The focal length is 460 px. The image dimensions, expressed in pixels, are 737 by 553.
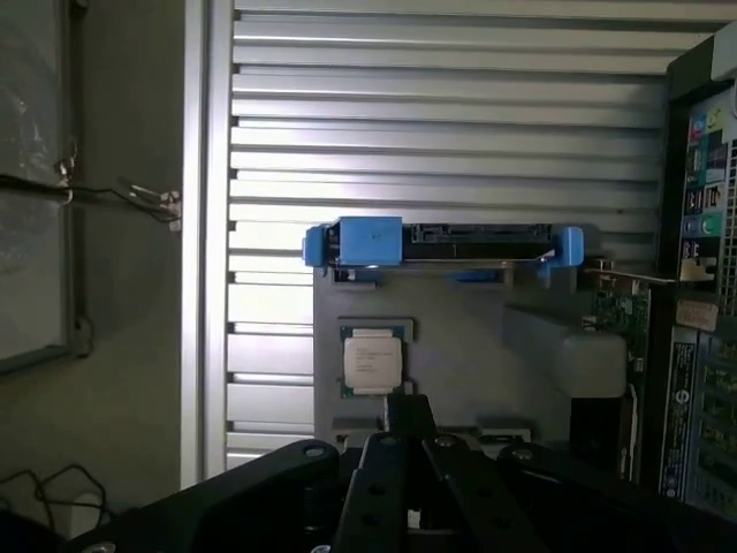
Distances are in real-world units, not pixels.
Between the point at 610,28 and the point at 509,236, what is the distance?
25.3 centimetres

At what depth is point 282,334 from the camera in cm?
35.3

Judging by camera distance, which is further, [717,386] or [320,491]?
[717,386]

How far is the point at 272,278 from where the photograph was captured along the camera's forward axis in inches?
13.92

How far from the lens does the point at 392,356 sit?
33.1 centimetres

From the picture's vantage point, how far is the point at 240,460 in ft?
1.170

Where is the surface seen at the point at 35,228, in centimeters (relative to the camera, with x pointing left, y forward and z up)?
(78.3, 105.6, 12.6)

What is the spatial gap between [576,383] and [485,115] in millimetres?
220

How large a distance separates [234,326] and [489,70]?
278 millimetres

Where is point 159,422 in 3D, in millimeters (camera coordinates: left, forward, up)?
(553, 1197, -373)

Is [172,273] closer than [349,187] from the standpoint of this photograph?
No

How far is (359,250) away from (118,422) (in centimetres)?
127.3

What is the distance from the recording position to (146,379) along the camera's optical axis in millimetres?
1192

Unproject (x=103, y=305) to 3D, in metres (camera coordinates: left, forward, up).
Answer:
(0.699, 1.188, -0.063)

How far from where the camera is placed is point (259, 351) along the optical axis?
1.162 feet

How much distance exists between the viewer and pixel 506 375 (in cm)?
34.2

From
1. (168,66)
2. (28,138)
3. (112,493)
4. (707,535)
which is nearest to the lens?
(707,535)

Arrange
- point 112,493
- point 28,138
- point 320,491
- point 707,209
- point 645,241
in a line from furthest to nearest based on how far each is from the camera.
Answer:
point 112,493 → point 28,138 → point 645,241 → point 707,209 → point 320,491

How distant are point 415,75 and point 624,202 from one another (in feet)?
0.612

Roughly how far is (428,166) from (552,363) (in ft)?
0.592

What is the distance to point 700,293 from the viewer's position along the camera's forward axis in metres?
0.303

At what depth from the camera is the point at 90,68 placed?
1143 millimetres

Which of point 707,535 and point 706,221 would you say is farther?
point 706,221
